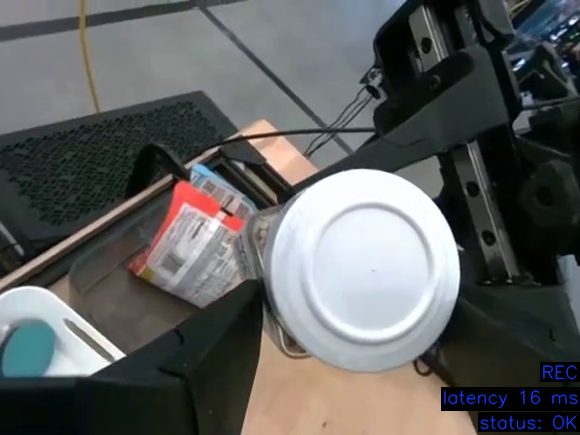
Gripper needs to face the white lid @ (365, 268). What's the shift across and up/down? right 3 millimeters and up 16 millimeters
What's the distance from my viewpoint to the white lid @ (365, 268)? around 87 millimeters
